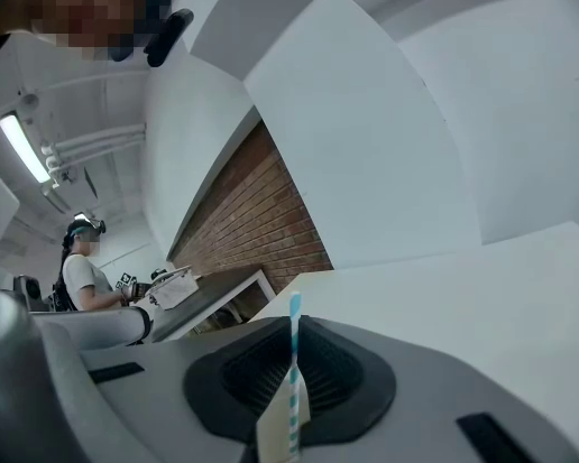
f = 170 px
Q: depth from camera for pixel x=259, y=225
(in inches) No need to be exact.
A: 40 inches
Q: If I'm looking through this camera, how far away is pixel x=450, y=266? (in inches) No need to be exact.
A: 11 inches
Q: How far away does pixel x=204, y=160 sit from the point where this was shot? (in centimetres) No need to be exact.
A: 89 centimetres
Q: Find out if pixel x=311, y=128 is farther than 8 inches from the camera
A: yes
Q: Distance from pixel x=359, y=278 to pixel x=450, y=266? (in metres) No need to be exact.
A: 0.22 metres
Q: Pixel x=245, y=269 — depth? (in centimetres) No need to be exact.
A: 125 centimetres
